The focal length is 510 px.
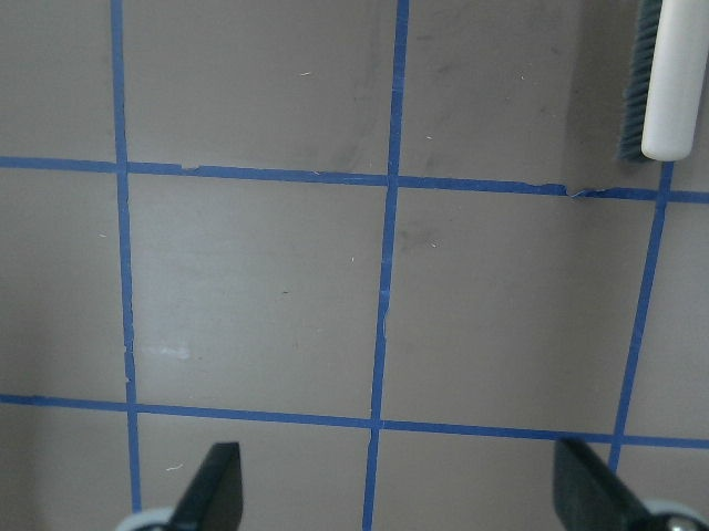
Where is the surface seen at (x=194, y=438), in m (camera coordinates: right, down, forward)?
(-0.164, 0.174, 0.521)

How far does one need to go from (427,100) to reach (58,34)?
0.323 m

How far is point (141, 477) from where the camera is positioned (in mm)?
534

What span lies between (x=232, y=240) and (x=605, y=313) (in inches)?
13.82

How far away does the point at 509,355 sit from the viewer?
48.8 cm

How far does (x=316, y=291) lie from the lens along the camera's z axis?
482 millimetres

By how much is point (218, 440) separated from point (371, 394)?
16.4 cm

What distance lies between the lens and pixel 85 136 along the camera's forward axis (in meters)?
0.459

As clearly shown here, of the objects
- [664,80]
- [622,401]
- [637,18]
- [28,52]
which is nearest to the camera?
[664,80]

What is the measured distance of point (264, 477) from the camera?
1.732 ft

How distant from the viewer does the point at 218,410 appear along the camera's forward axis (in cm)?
51.3

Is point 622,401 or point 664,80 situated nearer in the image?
point 664,80

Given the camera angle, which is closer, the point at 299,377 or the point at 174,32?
the point at 174,32

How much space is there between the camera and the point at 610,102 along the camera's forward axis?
1.423 feet

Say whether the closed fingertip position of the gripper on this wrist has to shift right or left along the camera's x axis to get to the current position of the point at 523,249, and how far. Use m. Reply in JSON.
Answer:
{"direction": "right", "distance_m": 0.139}

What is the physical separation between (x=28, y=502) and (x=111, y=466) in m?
0.108

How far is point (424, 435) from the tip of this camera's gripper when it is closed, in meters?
0.370

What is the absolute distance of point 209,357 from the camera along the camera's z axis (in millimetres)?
501

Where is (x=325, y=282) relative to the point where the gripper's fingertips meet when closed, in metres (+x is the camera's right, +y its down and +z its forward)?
(-0.041, -0.043, 0.319)

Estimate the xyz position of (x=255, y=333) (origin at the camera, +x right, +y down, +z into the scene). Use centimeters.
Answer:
(-9.7, 6.4, 49.4)

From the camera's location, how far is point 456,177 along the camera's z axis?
1.486 ft

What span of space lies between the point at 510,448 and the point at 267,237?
1.032 ft

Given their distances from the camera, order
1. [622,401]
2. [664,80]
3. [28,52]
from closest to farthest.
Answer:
[664,80], [28,52], [622,401]

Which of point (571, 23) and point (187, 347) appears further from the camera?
point (187, 347)

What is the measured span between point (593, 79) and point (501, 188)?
0.380ft

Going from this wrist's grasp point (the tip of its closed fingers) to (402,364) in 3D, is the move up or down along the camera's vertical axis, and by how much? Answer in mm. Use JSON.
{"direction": "down", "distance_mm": 36}

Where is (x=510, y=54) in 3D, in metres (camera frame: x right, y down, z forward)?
(0.129, -0.178, 0.429)
